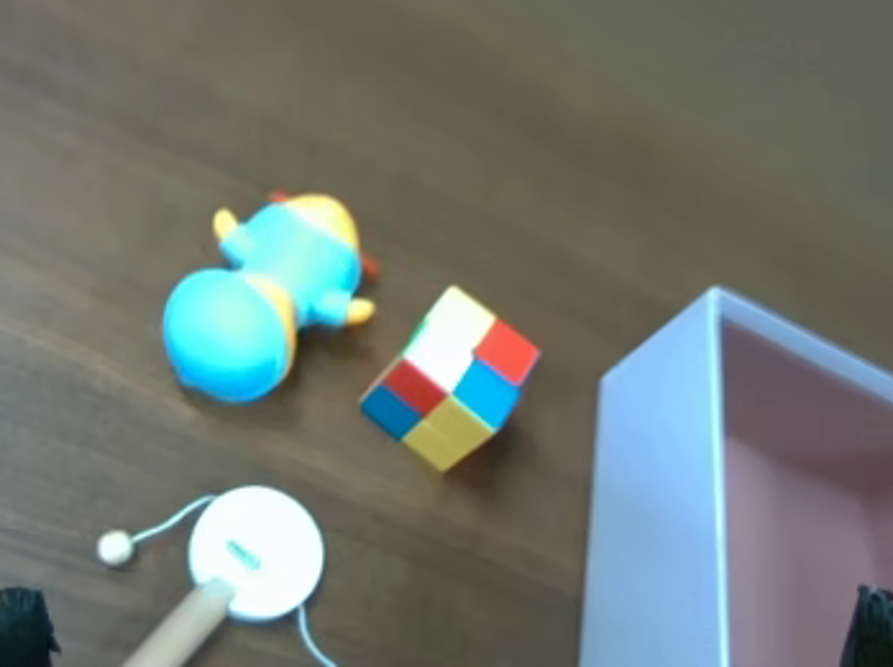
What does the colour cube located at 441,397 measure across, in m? 0.050 meters or so.
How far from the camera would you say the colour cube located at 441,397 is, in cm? Close to 33.9 centimeters.
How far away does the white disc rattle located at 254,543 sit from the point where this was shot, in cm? Around 31.1 centimeters.
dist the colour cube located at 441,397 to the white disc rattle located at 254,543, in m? roughly 0.092 meters
